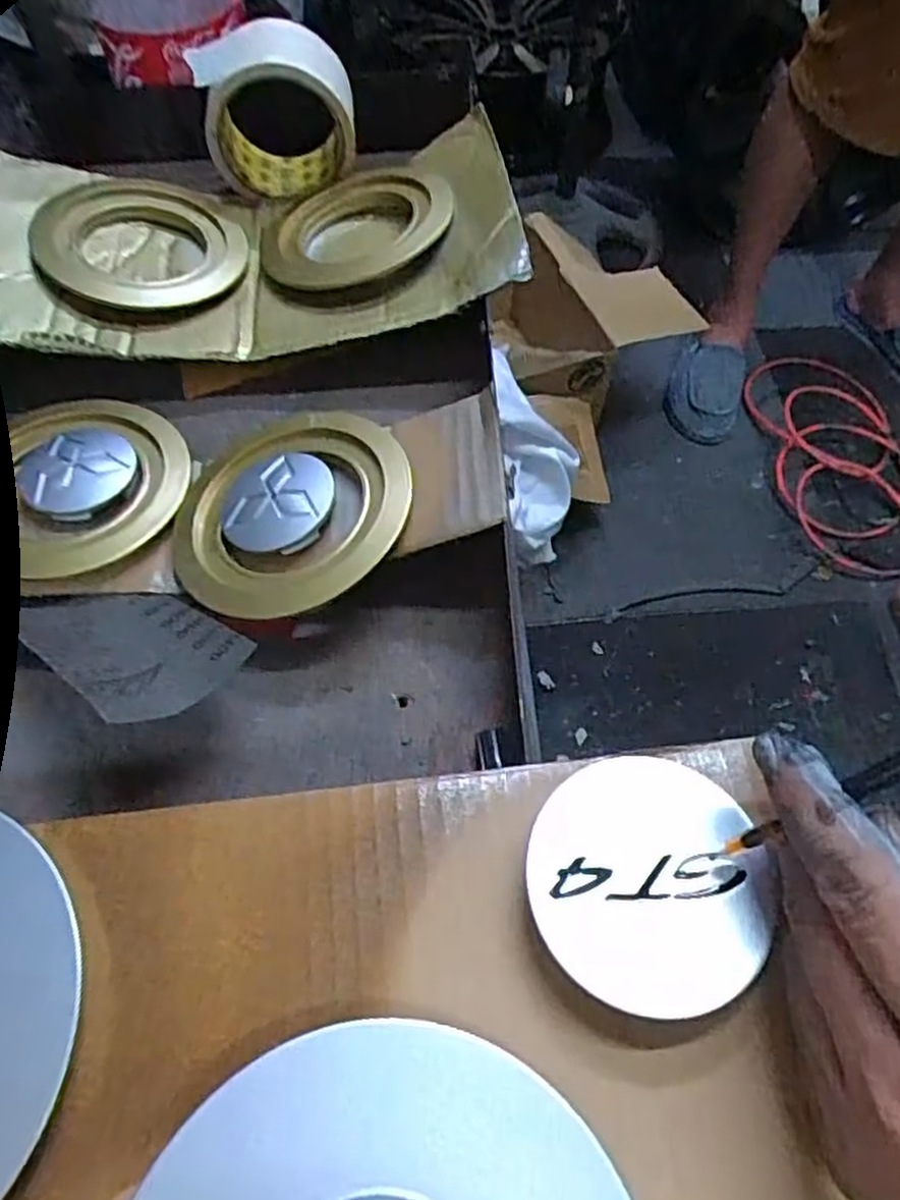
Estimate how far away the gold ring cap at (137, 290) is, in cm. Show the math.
Opposite edges: (28, 232), (248, 262)
True span ≈ 13.2 cm
Span in the image = √((248 - 28)² + (262 - 232)²) = 222 px
Focal length ≈ 750 px
Distance from the camera = focal length · true span / span in the image = 750 · 13.2 / 222 = 44.6 cm
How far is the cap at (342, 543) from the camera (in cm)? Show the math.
Opposite edges: (174, 519), (408, 519)
True span ≈ 11.2 cm
Span in the image = 408 - 174 = 234 px
Distance from the camera = focal length · true span / span in the image = 750 · 11.2 / 234 = 35.9 cm
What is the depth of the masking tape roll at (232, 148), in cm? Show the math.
Opposite edges: (271, 17), (271, 201)
True span ≈ 11.6 cm
Span in the image = 201 - 17 = 184 px
Distance from the camera = focal length · true span / span in the image = 750 · 11.6 / 184 = 47.3 cm
